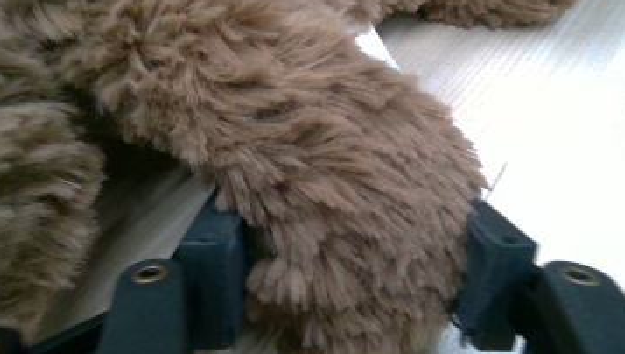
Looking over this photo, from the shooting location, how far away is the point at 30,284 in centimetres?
8.2

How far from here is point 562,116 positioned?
0.138 m

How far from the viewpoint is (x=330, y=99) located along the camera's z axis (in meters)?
0.074

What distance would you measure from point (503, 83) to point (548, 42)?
3.4 cm

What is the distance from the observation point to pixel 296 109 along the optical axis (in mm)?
73

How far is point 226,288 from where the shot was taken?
0.223 ft

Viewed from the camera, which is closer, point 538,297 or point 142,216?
point 538,297

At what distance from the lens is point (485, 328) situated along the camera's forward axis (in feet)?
0.238

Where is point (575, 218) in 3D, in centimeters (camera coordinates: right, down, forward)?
(8.0, 1.3, 11.6)

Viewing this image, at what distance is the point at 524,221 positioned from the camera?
0.381 feet

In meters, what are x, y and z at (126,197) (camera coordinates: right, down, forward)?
(-0.062, 0.007, 0.126)

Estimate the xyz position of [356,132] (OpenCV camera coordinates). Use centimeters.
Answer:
(0.8, -0.8, 7.3)

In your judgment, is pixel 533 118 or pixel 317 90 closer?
pixel 317 90

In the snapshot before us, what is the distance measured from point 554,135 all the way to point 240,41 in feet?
0.376

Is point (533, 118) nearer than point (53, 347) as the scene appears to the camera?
No

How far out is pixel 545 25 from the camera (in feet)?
0.547

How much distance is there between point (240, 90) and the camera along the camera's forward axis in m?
0.074

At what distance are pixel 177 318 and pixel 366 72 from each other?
0.056m

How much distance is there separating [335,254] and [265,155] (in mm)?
23

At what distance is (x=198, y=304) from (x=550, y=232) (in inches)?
4.06

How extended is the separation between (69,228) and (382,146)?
0.072 m
